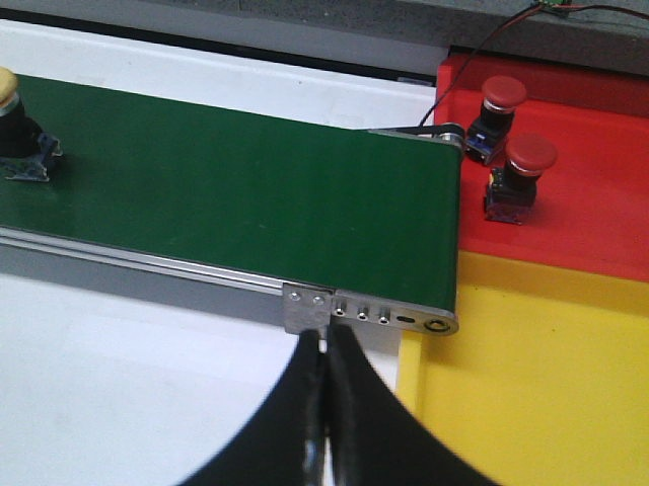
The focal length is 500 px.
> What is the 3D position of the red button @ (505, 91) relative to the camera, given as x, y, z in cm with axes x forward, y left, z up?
(42.9, -15.7, 11.9)
